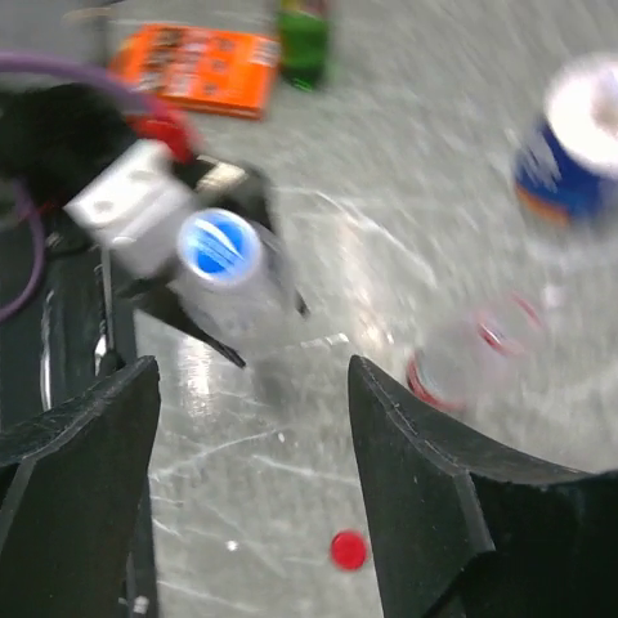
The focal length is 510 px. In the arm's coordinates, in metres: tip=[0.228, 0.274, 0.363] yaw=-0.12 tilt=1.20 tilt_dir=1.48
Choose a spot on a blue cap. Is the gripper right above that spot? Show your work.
Blue cap: at (218, 243)
Spot straight below the gripper: (296, 441)
Offset right in the image ≈ -0.018 m
Offset up in the image ≈ 0.057 m
Image right, in the arm's axes = (cos(yaw), sin(yaw)) = (cos(-0.12), sin(-0.12)) = (0.993, -0.120)
Image up, in the arm's axes = (-sin(yaw), cos(yaw)) = (0.120, 0.993)
Move = offset right × image right + offset up × image up = -0.018 × (0.993, -0.120) + 0.057 × (0.120, 0.993) = (-0.011, 0.059) m
Target = tip + move = (0.228, 0.274) + (-0.011, 0.059) = (0.217, 0.333) m
Length of the move = √((-0.011)² + 0.059²) = 0.060 m
Lined up (within 0.02 m)? 0.060 ≥ 0.02, so no
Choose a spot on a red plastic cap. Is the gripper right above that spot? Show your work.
Red plastic cap: at (350, 552)
Spot straight below the gripper: (296, 441)
Offset right in the image ≈ 0.047 m
Offset up in the image ≈ -0.095 m
Image right, in the arm's axes = (cos(yaw), sin(yaw)) = (cos(-0.12), sin(-0.12)) = (0.993, -0.120)
Image up, in the arm's axes = (-sin(yaw), cos(yaw)) = (0.120, 0.993)
Move = offset right × image right + offset up × image up = 0.047 × (0.993, -0.120) + (-0.095) × (0.120, 0.993) = (0.035, -0.100) m
Target = tip + move = (0.228, 0.274) + (0.035, -0.100) = (0.263, 0.174) m
Length of the move = √(0.035² + (-0.100)²) = 0.106 m
Lined up (within 0.02 m)? 0.106 ≥ 0.02, so no
